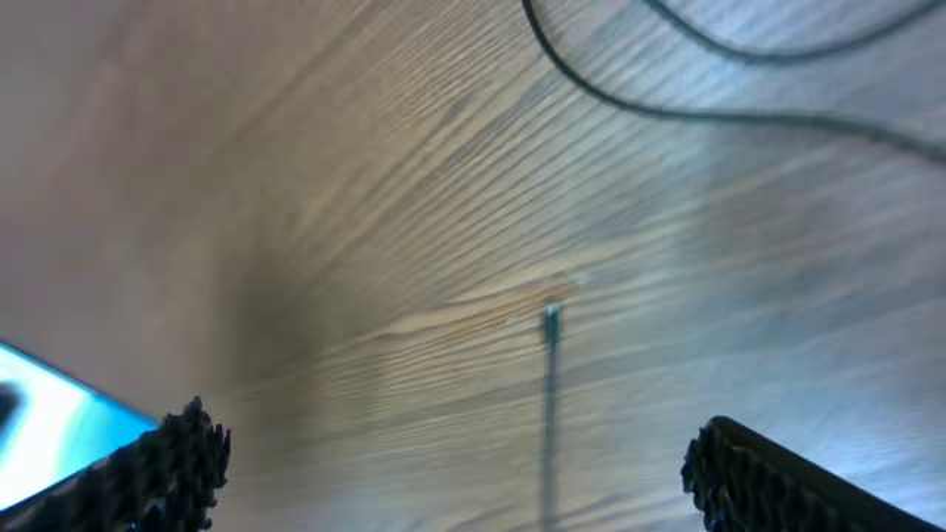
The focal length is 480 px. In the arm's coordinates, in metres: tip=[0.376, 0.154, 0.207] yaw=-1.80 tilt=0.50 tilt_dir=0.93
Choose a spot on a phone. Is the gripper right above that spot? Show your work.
Phone: at (53, 449)
Going straight down, the gripper lands at: (637, 248)
Error right in the picture: about -0.216 m
Error up in the picture: about -0.078 m
Picture right, in the arm's axes = (cos(yaw), sin(yaw)) = (cos(-1.80), sin(-1.80)) = (-0.227, -0.974)
Picture up, in the arm's axes = (-sin(yaw), cos(yaw)) = (0.974, -0.227)
Move = error right * picture right + error up * picture up = -0.216 * (-0.227, -0.974) + (-0.078) * (0.974, -0.227) = (-0.027, 0.228) m
Target = tip + move = (0.376, 0.154) + (-0.027, 0.228) = (0.349, 0.382) m
Distance to move = sqrt((-0.027)^2 + 0.228^2) = 0.230 m
Lined up (within 0.02 m)? 0.230 >= 0.02, so no
